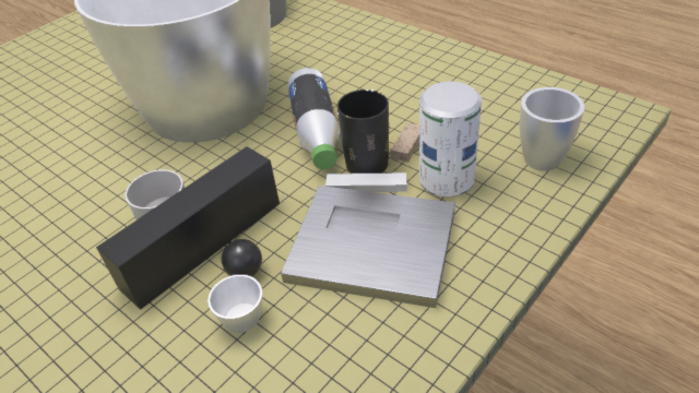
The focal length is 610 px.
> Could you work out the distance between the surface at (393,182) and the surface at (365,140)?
62 mm
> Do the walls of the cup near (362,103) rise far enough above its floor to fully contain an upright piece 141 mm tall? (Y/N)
N
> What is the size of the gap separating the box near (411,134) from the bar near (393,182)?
32 mm
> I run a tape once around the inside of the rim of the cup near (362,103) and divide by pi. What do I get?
57 mm
